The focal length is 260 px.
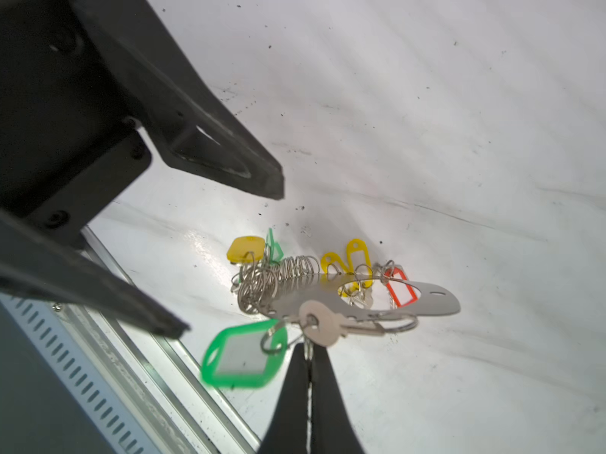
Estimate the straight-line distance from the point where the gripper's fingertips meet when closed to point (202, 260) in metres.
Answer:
0.216

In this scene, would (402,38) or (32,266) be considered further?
(402,38)

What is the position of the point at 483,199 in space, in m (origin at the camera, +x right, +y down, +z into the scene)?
(0.188, -0.028, 0.260)

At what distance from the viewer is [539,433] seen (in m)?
0.262

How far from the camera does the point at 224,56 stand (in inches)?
10.85

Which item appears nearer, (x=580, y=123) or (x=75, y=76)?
(x=75, y=76)

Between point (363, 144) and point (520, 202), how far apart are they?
0.561ft

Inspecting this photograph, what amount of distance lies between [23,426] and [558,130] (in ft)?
2.139

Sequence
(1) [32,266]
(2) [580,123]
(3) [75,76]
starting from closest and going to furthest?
(1) [32,266], (3) [75,76], (2) [580,123]

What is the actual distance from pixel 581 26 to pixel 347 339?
39.0cm

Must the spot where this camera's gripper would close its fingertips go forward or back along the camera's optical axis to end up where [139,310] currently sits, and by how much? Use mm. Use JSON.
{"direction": "back", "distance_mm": 40}

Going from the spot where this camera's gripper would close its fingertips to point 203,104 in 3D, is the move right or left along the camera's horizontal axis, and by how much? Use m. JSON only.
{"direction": "left", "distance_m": 0.031}

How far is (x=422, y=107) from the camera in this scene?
262mm

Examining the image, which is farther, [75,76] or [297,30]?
[297,30]

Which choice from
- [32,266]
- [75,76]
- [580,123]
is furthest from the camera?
[580,123]

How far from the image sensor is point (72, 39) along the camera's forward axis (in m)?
0.079

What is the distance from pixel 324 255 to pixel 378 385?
0.457 ft

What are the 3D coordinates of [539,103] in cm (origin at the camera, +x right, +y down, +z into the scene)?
(24.5, -12.0, 25.4)

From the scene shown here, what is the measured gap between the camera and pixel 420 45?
26.1 centimetres

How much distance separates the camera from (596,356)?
256 millimetres

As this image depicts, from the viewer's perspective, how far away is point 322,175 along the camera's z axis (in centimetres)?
27.1

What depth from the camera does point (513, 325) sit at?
10.27 inches

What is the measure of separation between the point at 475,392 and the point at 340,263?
0.185 m

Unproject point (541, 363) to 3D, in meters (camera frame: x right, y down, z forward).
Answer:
(0.242, 0.129, 0.260)

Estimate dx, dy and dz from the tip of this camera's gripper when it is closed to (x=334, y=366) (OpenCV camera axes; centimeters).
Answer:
(3.3, 9.1, 17.8)

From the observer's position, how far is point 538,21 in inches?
9.90

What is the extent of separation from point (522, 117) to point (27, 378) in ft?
1.976
